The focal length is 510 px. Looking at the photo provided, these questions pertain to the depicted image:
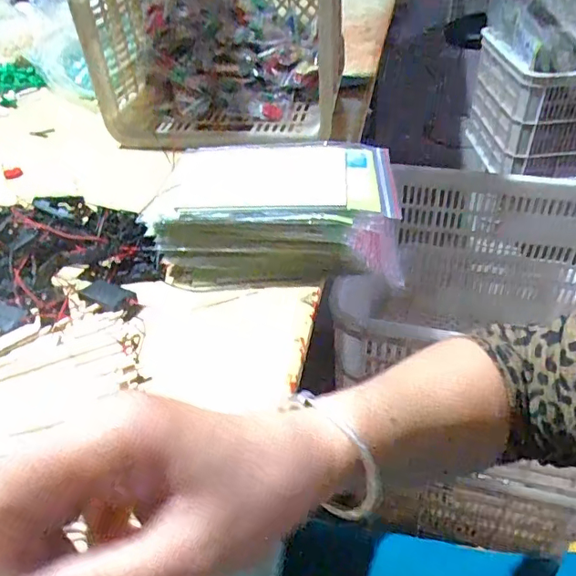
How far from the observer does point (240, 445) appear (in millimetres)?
188

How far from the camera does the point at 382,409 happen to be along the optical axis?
9.84 inches

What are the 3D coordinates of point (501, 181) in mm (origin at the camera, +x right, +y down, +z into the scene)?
(365, -181, 877)

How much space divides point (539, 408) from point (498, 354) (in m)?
0.039

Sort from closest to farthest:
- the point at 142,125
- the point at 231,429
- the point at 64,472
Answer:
the point at 64,472, the point at 231,429, the point at 142,125

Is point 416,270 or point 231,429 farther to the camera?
point 416,270

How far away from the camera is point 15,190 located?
81.2 cm

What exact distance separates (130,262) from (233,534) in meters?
0.474

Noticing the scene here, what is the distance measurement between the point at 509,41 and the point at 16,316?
1341 mm

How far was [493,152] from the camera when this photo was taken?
4.912 feet

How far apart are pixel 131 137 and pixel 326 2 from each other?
37.5cm

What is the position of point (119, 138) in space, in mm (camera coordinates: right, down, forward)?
(-276, -247, 845)

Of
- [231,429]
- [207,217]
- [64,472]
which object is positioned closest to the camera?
[64,472]

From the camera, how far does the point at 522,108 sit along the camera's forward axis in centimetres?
137.4

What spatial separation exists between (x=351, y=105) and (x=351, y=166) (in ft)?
1.205

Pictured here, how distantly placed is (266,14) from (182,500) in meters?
0.898

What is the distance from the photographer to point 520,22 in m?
1.268

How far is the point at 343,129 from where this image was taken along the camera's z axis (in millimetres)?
937

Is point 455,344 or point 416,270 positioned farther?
point 416,270

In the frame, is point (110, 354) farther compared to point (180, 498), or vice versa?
point (110, 354)

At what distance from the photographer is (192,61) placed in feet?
2.860

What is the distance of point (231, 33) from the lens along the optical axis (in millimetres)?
885

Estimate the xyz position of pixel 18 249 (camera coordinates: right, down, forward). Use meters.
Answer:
(-0.313, -0.045, 0.596)
